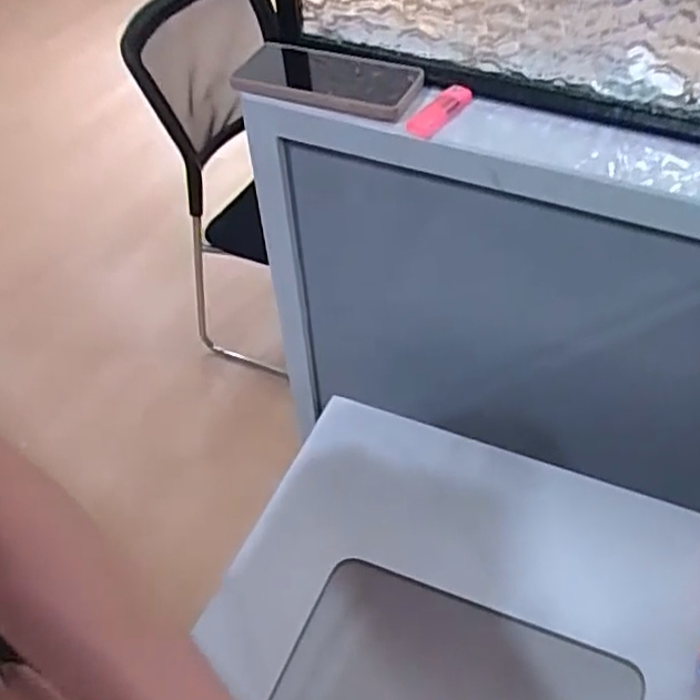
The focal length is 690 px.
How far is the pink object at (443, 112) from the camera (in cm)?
60.5
